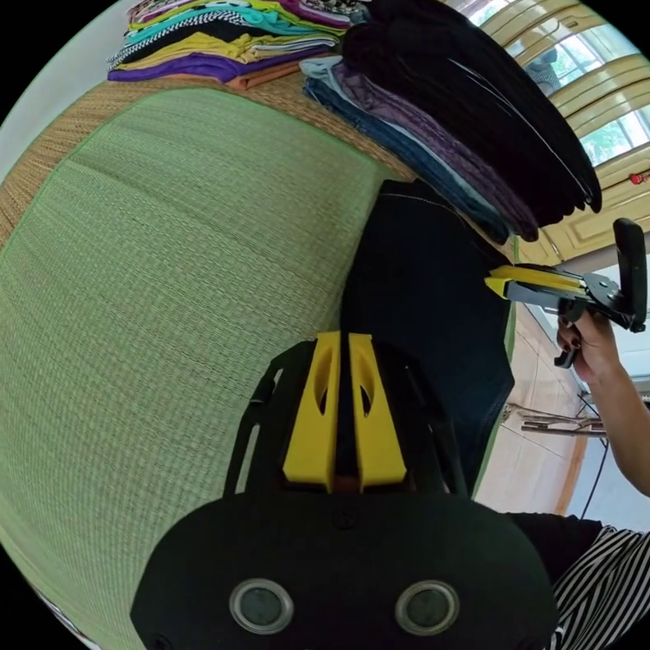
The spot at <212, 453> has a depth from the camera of 5.9 inches.
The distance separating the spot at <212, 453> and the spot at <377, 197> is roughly 11.6 inches.
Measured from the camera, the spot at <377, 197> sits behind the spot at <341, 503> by 7.3 inches.
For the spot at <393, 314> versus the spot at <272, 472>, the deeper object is the spot at <393, 314>.
